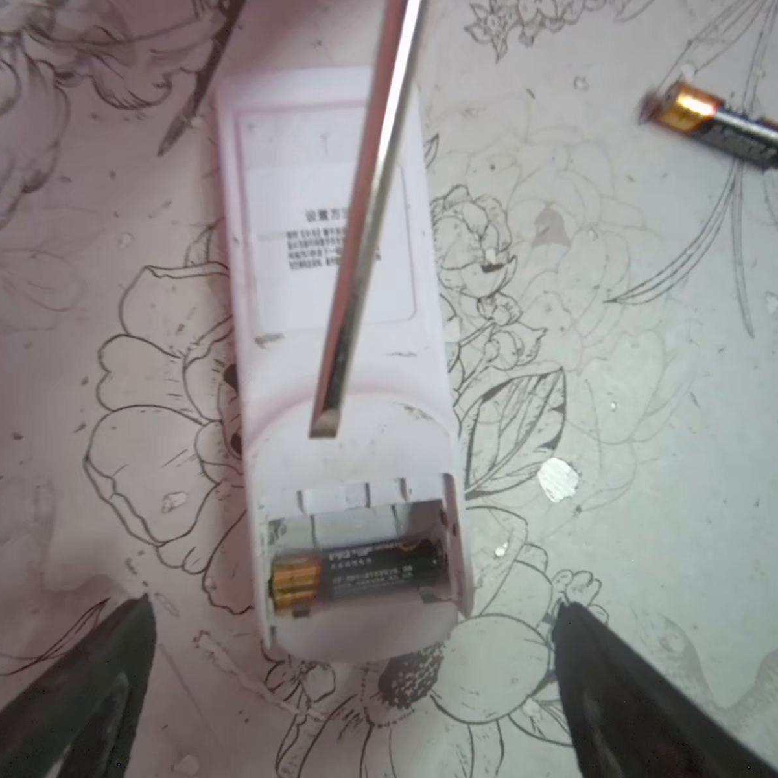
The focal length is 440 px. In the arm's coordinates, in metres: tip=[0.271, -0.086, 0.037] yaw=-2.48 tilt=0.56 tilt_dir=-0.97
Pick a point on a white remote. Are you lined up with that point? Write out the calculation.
White remote: at (285, 282)
Where the gripper would land: (344, 601)
Error right in the image: about -0.015 m
Error up in the image: about 0.076 m
Image right, in the arm's axes = (cos(yaw), sin(yaw)) = (cos(-2.48), sin(-2.48)) = (-0.789, -0.614)
Image up, in the arm's axes = (-sin(yaw), cos(yaw)) = (0.614, -0.789)
Move = error right * image right + error up * image up = -0.015 * (-0.789, -0.614) + 0.076 * (0.614, -0.789) = (0.058, -0.051) m
Target = tip + move = (0.271, -0.086) + (0.058, -0.051) = (0.329, -0.137) m
Length of the move = sqrt(0.058^2 + (-0.051)^2) = 0.077 m
Lined up (within 0.02 m)? 0.077 >= 0.02, so no
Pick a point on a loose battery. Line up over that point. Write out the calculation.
Loose battery: at (726, 128)
Where the gripper would land: (344, 601)
Error right in the image: about 0.118 m
Error up in the image: about 0.125 m
Image right, in the arm's axes = (cos(yaw), sin(yaw)) = (cos(-2.48), sin(-2.48)) = (-0.789, -0.614)
Image up, in the arm's axes = (-sin(yaw), cos(yaw)) = (0.614, -0.789)
Move = error right * image right + error up * image up = 0.118 * (-0.789, -0.614) + 0.125 * (0.614, -0.789) = (-0.016, -0.171) m
Target = tip + move = (0.271, -0.086) + (-0.016, -0.171) = (0.255, -0.257) m
Length of the move = sqrt((-0.016)^2 + (-0.171)^2) = 0.172 m
Lined up before moving (within 0.02 m)? 0.172 >= 0.02, so no
